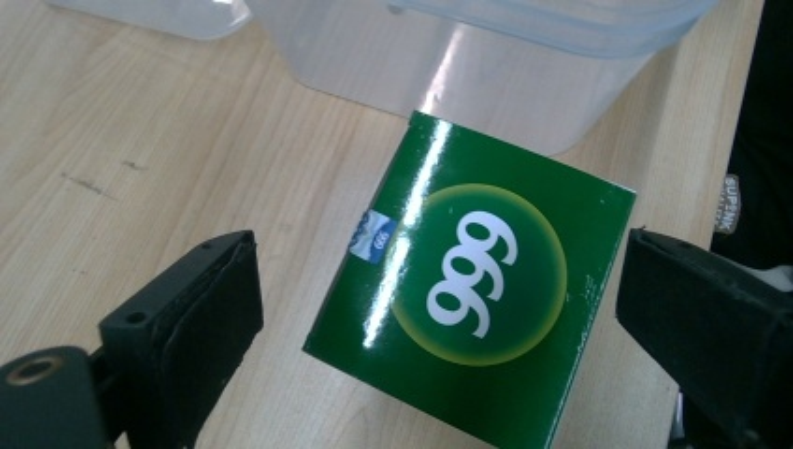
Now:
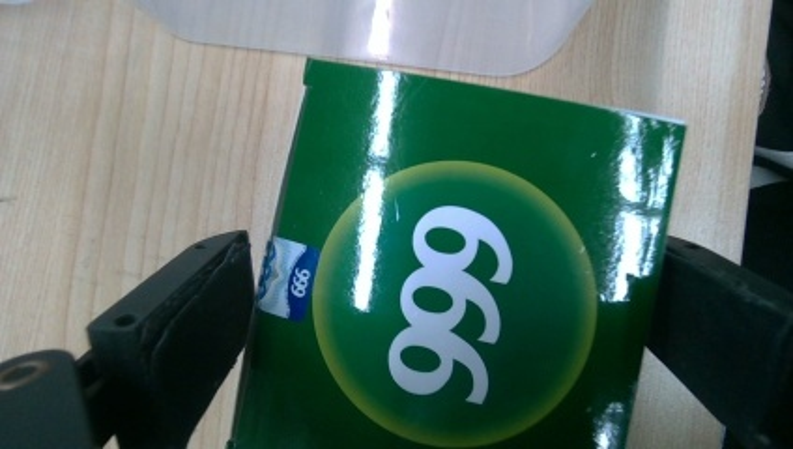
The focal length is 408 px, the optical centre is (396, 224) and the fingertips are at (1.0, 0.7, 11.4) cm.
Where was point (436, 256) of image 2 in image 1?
[470, 240]
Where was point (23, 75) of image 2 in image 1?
[181, 85]
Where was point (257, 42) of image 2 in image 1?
[355, 96]
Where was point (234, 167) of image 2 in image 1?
[316, 180]
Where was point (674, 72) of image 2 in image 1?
[656, 177]
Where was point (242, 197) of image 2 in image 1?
[316, 202]
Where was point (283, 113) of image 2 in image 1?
[363, 148]
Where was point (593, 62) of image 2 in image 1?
[598, 159]
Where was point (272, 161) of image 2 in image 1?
[346, 181]
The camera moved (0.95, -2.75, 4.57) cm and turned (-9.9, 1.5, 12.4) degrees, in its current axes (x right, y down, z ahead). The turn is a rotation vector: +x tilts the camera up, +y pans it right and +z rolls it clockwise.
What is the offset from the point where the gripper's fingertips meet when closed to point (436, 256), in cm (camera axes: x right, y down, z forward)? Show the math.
Same point in image 1: (470, 240)
Lens distortion: small
With the camera's turn undone = (470, 240) rotated by (9.9, -1.5, -12.4) degrees = (454, 154)
Disparity in y = 154 - 256 = -102 px
Pixels from centre = 154 - 224 = -70 px
Depth = (focal length · move down - pixels from centre · move ahead) / disparity = (408 · (-2.75) - (-70) · 4.57) / (-102) = (-1122 - (-319.9)) / (-102) = -802.1 / (-102) = 7.9 cm
Right of the camera = (x - centre x) · depth / focal length = (436 - 396) · 7.9 / 408 = 0.8 cm
Down from the camera = (y - centre y) · depth / focal length = (256 - 224) · 7.9 / 408 = 0.6 cm
From the fingertips = (right, down, depth) - fingertips = (0.8, 0.6, 7.9) - (1.0, 0.7, 11.4) = (-0.2, -0.1, -3.5) cm
Between the fingers? maybe
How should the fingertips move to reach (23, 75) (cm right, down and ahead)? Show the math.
Same point in image 1: (181, 85)
Lens distortion: small
With the camera's turn undone = (181, 85) rotated by (9.9, -1.5, -12.4) degrees = (117, 55)
Disparity in x = 117 - 23 = 94 px
Pixels from centre = 117 - 396 = -279 px
Depth = (focal length · move right - pixels from centre · move ahead) / disparity = (408 · 0.95 - (-279) · 4.57) / 94 = (387.6 - (-1275.03)) / 94 = 1662.63 / 94 = 17.7 cm
Right of the camera ≈ -16.4 cm
Down from the camera ≈ -6.6 cm
From the fingertips = (right, down, depth) - fingertips = (-16.4, -6.6, 17.7) - (1.0, 0.7, 11.4) = (-17.4, -7.3, 6.3) cm
Between the fingers? no
